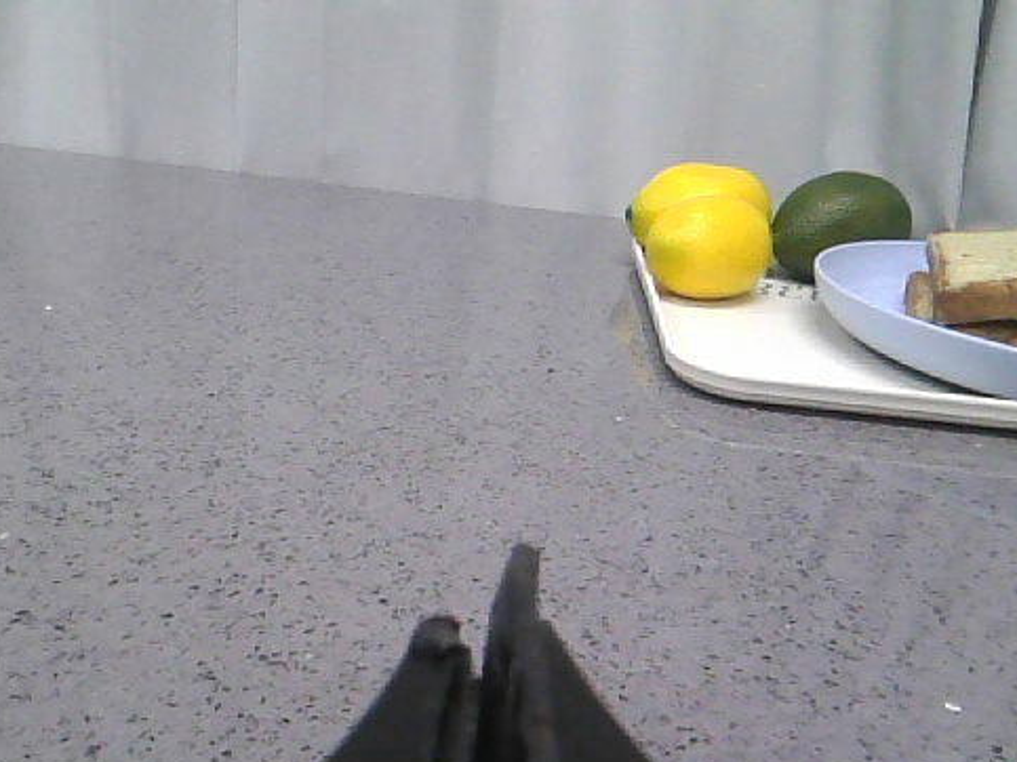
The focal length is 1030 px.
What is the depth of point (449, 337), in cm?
47.9
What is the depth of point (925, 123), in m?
0.73
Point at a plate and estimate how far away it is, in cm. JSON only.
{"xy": [862, 274], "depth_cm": 58.8}
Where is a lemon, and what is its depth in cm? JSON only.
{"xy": [708, 247], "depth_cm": 54.1}
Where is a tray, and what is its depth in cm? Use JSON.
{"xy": [769, 346], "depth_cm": 50.9}
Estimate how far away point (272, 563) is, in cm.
28.8
